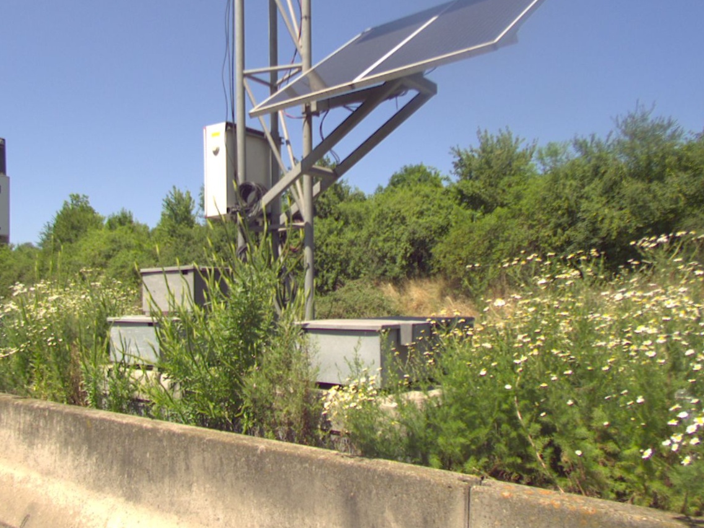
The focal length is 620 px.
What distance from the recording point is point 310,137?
391 centimetres

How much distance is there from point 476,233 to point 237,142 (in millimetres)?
24630

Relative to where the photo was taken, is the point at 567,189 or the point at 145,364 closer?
the point at 145,364

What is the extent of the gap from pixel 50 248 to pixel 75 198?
68.7 meters

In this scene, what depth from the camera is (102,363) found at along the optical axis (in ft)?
13.0

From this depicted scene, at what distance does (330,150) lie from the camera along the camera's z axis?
148 inches

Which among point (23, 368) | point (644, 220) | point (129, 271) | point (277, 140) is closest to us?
point (277, 140)

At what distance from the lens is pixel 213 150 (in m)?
4.05

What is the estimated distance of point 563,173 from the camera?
27.6 m

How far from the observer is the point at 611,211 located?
25.8m

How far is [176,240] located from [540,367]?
4155cm

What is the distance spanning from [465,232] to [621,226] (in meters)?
5.83

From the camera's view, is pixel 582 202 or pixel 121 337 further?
pixel 582 202

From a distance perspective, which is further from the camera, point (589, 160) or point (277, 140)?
point (589, 160)

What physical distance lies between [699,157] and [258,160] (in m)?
25.0

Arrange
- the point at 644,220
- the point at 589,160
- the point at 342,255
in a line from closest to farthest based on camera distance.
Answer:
the point at 644,220 < the point at 589,160 < the point at 342,255

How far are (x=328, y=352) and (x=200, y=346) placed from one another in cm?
75

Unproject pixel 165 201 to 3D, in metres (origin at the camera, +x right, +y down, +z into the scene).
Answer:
(-13.41, -4.38, 43.18)

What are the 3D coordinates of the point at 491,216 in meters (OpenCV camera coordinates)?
(6.06, -2.03, 29.28)

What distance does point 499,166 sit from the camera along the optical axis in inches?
1162

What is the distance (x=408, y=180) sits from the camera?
39.9 m

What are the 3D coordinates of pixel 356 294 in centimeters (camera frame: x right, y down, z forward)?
(16, 139, 2979)

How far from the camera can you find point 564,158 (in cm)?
2913
